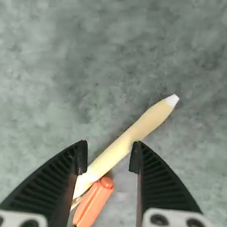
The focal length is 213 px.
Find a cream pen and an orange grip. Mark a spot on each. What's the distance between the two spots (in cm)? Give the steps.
Cream pen: at (139, 127), depth ≈ 12.9 cm
Orange grip: at (92, 201), depth ≈ 14.6 cm
Offset across the image ≈ 6.0 cm
Depth offset = 14.6 - 12.9 = 1.7 cm
Straight-line distance = √(offset across the image² + depth offset²) = √(6.0² + 1.7²) = 6.2 cm
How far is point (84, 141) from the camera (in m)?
0.125
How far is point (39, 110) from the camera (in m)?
0.144
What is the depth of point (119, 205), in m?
0.155
